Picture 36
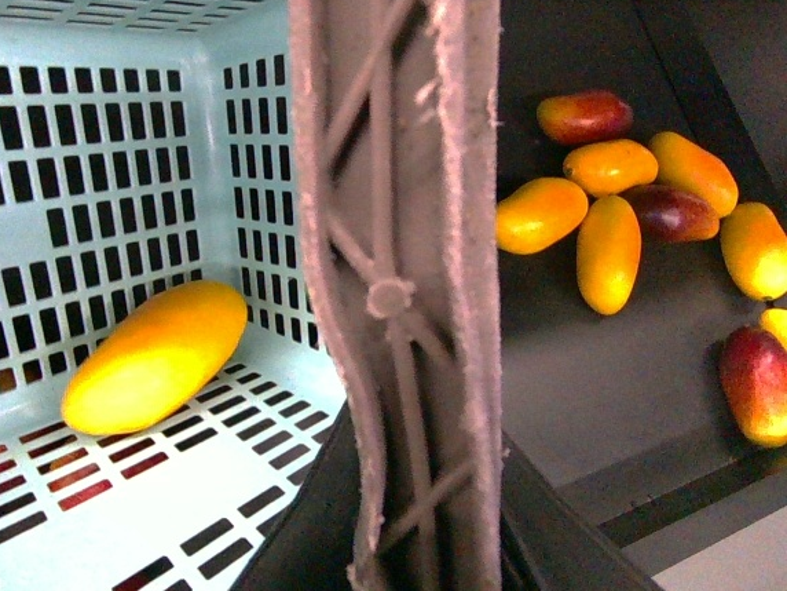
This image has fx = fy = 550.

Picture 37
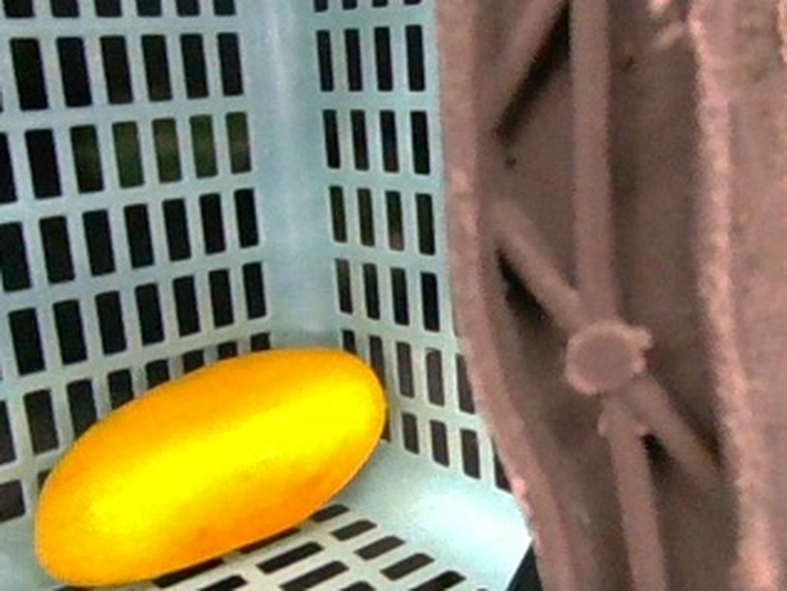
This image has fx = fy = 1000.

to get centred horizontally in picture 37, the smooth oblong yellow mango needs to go right.
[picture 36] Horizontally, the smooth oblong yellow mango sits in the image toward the left.
